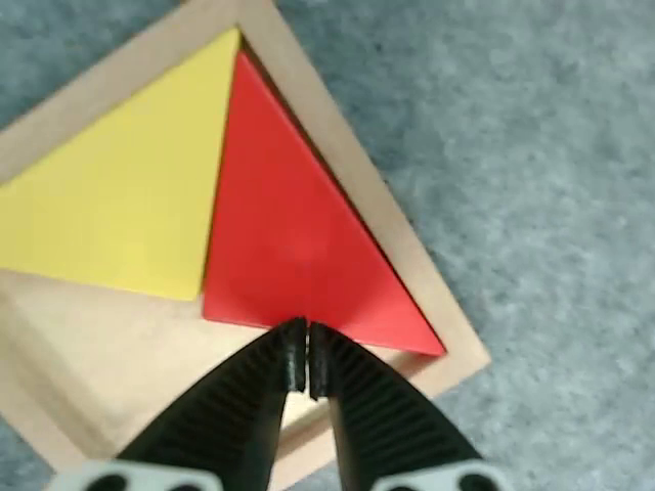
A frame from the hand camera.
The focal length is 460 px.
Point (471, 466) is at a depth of 8 cm.
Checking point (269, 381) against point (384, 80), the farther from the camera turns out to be point (384, 80).
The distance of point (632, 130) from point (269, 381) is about 12 cm.
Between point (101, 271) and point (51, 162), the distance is 3 cm.
